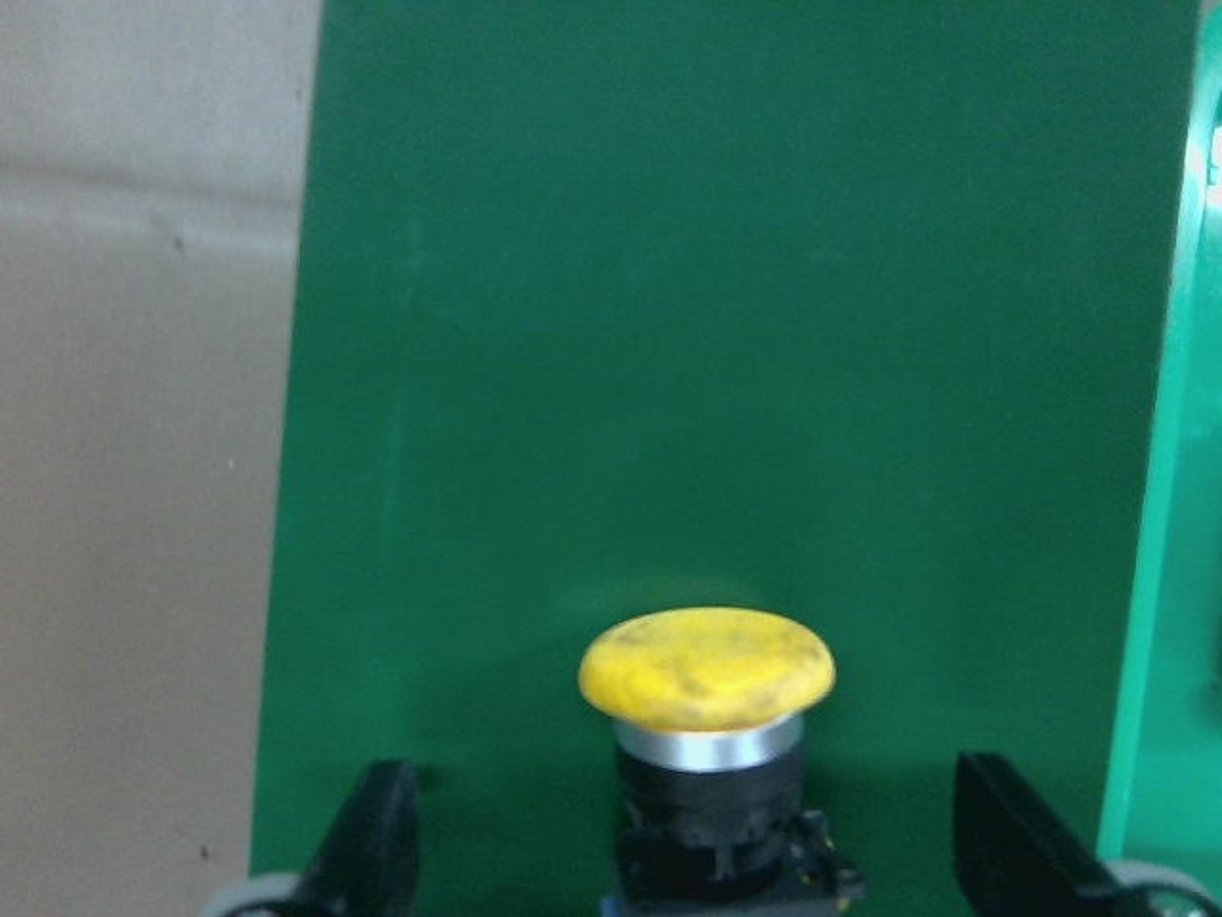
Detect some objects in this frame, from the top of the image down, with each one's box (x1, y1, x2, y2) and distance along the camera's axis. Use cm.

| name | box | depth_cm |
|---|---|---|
| green mat | [252, 0, 1195, 917] | 14.9 |
| yellow mushroom push button | [579, 608, 863, 917] | 12.7 |

